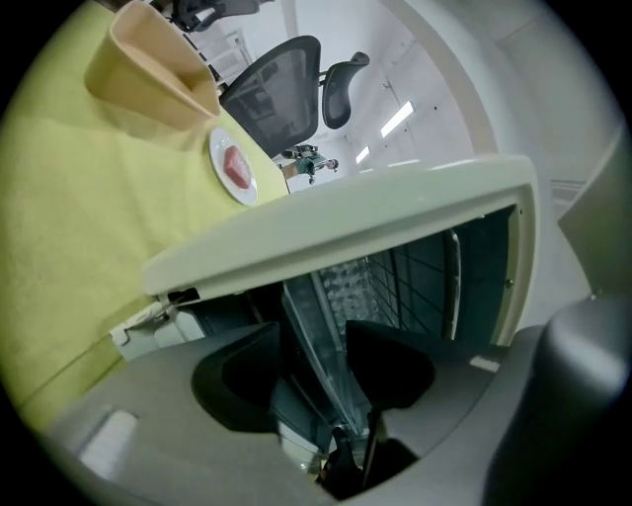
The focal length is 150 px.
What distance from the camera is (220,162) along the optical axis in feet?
0.63

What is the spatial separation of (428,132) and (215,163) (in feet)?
11.83

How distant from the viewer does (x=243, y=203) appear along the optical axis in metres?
0.24

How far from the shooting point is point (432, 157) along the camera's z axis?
218.8 cm

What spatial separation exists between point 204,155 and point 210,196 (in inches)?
2.59

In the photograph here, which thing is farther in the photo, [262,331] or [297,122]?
[297,122]

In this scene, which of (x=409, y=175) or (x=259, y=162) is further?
(x=259, y=162)

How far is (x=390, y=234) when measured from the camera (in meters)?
0.06

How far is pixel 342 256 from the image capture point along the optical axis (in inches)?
2.46

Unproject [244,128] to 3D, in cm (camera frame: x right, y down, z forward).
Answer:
(-20.8, -36.9, 34.7)

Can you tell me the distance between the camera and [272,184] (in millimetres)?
501

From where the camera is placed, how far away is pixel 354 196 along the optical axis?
0.146ft

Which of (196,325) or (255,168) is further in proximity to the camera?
(255,168)

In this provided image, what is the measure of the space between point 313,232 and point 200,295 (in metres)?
0.08

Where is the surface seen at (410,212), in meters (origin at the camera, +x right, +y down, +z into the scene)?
(0.032, -0.013, 0.044)

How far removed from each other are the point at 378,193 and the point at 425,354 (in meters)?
0.06

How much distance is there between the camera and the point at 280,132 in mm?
492
